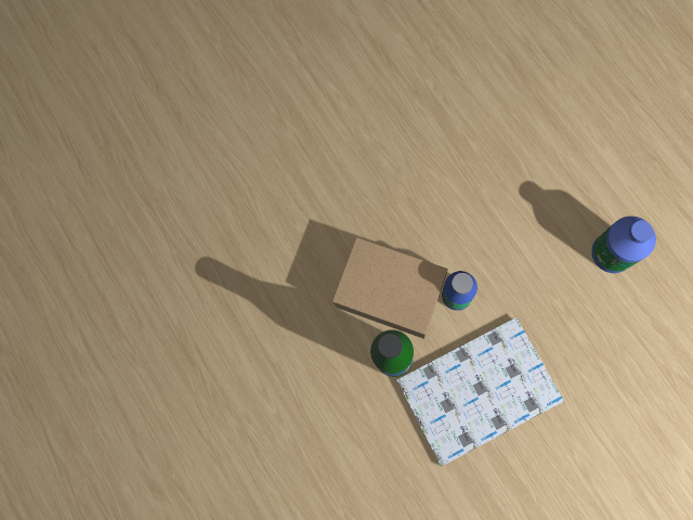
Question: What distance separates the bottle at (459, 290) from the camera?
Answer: approx. 97.6 centimetres

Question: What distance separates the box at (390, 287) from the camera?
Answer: approx. 103.1 centimetres

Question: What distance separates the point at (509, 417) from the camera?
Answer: approx. 102.9 centimetres

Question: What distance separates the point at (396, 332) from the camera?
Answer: approx. 93.9 centimetres

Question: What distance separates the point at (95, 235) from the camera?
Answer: approx. 116.6 centimetres

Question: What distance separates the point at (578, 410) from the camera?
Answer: approx. 103.5 centimetres

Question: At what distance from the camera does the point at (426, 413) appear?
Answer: approx. 104.2 centimetres

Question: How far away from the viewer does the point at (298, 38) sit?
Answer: approx. 120.9 centimetres

